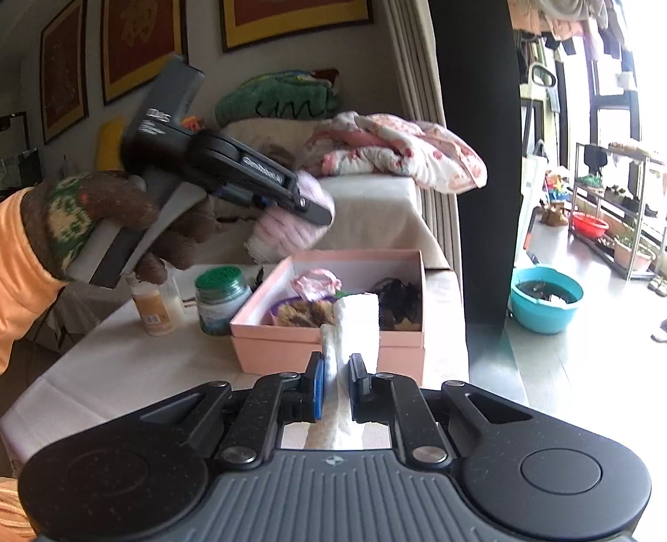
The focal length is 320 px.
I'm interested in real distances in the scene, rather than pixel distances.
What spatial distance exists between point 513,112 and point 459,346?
2.895 ft

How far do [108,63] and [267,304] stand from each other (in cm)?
203.2

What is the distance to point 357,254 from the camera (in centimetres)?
46.0

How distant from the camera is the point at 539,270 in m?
1.261

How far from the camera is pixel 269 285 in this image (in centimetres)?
39.9

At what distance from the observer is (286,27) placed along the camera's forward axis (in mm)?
1099

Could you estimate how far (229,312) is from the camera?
0.379 m

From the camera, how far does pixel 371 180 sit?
60.0cm

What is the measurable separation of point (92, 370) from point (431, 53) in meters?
1.058

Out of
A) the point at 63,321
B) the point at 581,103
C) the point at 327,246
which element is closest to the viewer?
the point at 327,246

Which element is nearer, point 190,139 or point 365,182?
point 190,139

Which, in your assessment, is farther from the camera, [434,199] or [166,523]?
[434,199]

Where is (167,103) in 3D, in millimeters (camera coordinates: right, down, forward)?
(-116, -118, 183)

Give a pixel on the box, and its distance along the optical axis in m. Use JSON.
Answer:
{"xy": [290, 351], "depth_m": 0.311}

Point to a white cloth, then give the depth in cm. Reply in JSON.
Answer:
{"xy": [356, 325], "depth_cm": 12.9}

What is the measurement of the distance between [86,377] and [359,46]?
4.493 feet

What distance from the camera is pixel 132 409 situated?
289 millimetres

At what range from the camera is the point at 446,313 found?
0.411 meters

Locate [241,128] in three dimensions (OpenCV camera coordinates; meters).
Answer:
(-0.338, -0.525, 1.081)
